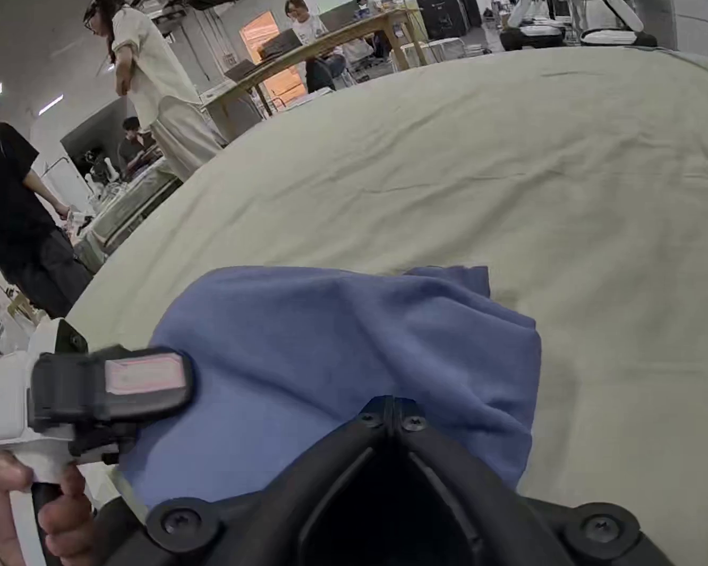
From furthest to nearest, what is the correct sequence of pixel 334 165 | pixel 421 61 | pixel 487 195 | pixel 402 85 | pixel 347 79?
pixel 347 79 → pixel 421 61 → pixel 402 85 → pixel 334 165 → pixel 487 195

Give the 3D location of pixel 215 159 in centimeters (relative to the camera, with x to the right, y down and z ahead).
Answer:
(-51.2, -43.2, 97.2)

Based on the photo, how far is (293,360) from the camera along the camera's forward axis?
0.140 metres

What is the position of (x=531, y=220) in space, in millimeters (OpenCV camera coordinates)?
(122, -43, 182)

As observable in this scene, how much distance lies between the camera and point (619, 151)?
186mm

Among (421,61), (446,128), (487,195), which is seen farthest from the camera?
(421,61)

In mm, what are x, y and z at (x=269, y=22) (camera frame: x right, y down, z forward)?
(-2158, -5726, 4960)

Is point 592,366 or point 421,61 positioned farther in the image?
point 421,61

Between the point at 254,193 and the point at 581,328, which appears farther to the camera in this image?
the point at 254,193

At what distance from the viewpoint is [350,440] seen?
8.1 cm

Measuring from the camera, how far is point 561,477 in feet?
0.280

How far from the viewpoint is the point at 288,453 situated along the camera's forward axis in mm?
115

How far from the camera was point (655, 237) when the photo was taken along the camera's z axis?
0.406ft

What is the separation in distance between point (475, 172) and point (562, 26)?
12.897 feet

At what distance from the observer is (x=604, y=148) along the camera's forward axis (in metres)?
0.197

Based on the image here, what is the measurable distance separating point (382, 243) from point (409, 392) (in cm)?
13.9

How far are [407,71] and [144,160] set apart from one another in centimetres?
350.0

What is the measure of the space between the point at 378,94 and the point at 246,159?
367 millimetres

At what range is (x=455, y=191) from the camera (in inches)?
9.43

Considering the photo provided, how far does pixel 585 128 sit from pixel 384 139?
0.863 feet

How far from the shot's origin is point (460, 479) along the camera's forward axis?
0.198 feet

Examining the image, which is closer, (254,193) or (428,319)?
(428,319)

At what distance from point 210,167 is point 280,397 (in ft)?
3.204
